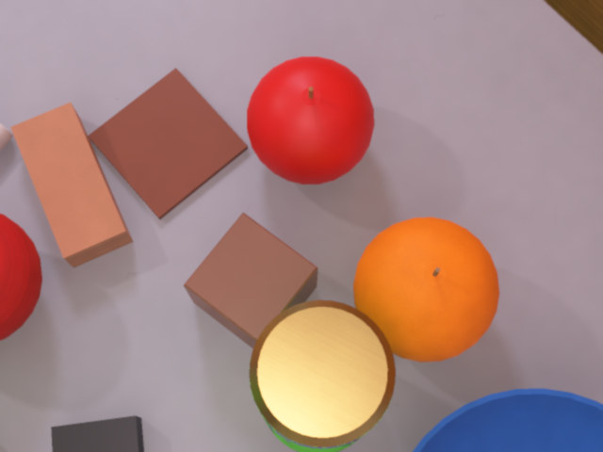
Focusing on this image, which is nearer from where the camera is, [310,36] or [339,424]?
[339,424]

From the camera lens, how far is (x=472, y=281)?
0.467m

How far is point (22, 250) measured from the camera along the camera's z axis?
1.601 feet

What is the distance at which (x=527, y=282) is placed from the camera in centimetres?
53.7

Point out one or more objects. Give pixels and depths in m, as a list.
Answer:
- cube (251, 280): 0.485 m
- tile (168, 143): 0.557 m

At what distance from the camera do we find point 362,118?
0.506 metres

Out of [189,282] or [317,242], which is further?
[317,242]

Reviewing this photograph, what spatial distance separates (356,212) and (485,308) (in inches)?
4.43

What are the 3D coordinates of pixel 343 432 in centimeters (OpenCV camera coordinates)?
(1.8, 9.0, 39.4)

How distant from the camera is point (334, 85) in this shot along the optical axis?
1.640 feet

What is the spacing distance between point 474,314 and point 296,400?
11.9 cm

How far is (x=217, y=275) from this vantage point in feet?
1.593

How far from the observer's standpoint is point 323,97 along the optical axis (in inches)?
19.53

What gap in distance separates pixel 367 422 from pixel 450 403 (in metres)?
0.135

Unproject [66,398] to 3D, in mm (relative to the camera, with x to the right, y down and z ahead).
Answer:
(-135, 100, 519)

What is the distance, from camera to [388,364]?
40.3cm

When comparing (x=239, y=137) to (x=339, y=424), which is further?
(x=239, y=137)

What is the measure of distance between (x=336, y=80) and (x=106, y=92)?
159mm
